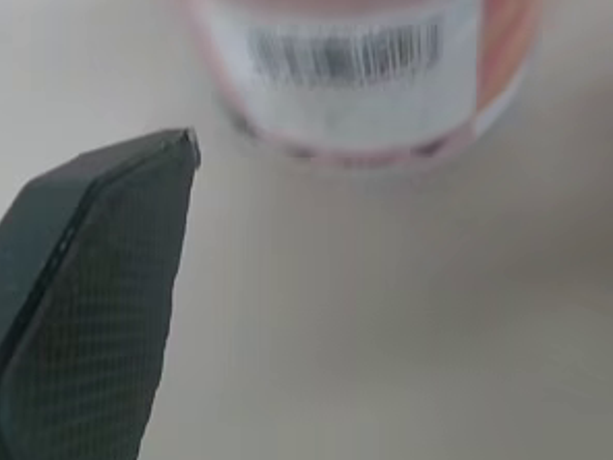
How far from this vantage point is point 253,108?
0.396 ft

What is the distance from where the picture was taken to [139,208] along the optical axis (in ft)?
0.279

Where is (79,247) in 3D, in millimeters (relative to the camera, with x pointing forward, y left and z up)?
(72, 19, -1)

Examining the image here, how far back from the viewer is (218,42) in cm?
10.8

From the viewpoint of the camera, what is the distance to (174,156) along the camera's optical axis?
0.095 metres

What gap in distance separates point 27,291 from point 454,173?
0.076 metres

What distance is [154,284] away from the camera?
8.8cm

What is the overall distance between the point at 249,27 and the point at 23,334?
0.162 feet

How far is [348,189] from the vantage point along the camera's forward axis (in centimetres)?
12.7

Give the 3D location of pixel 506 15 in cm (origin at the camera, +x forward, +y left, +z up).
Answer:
(10.3, -2.6, 2.8)

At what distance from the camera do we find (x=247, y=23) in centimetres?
9.9

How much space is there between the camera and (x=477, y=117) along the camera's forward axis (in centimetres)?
12.3

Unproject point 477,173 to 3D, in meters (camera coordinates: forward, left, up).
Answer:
(0.126, -0.027, 0.009)

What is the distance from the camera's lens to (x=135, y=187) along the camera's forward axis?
0.275ft
